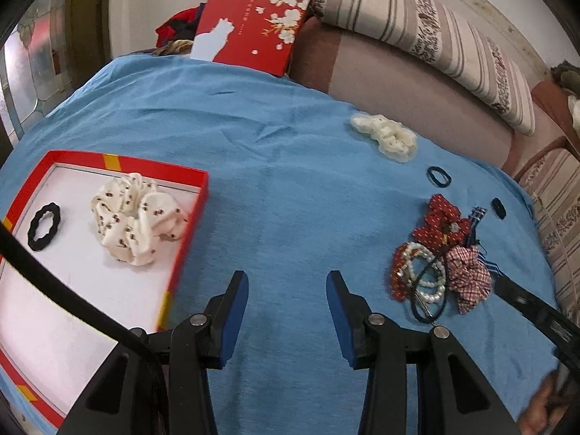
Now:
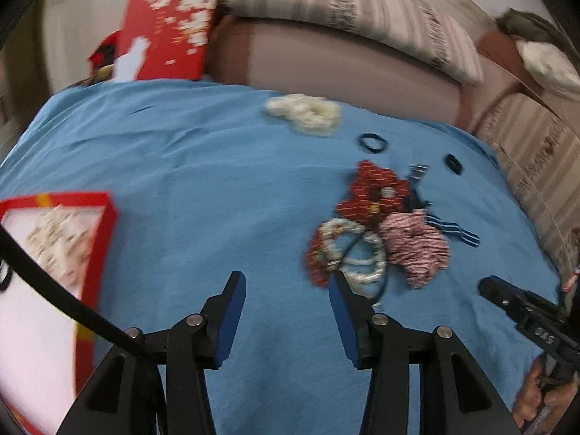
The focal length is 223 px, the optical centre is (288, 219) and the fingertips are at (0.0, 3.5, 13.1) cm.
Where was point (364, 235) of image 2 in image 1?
[433, 261]
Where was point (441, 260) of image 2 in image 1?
[484, 294]
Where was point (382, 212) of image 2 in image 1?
[448, 243]
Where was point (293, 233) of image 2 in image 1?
[379, 250]
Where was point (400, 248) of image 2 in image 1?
[457, 277]
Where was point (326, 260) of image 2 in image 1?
[405, 279]
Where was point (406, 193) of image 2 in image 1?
[467, 230]
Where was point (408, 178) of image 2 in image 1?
[469, 218]
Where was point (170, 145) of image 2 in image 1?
[261, 138]
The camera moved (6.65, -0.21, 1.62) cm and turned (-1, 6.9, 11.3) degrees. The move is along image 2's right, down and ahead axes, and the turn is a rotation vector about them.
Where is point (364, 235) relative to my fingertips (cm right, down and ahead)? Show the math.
Match in image 1: (433, 261)
Lens distortion: too large to triangulate
Depth ~ 21.9 cm
Right of the camera ~ 7.8 cm
Down from the camera ~ 1.7 cm
From the fingertips = (right, down, depth) - fingertips = (7.8, 1.7, 21.9) - (0.0, 3.5, 13.1) = (7.8, -1.8, 8.8) cm
Between the fingers? no
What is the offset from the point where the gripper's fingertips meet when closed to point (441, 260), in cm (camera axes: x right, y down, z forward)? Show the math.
Match in image 1: (484, 294)
Lens distortion: too large to triangulate
Depth ~ 19.5 cm
Right of the camera ~ 16.4 cm
Down from the camera ~ 4.5 cm
From the fingertips = (right, down, depth) - fingertips = (16.4, 4.5, 19.5) - (0.0, 3.5, 13.1) = (16.4, 1.0, 6.4) cm
Between the fingers? no
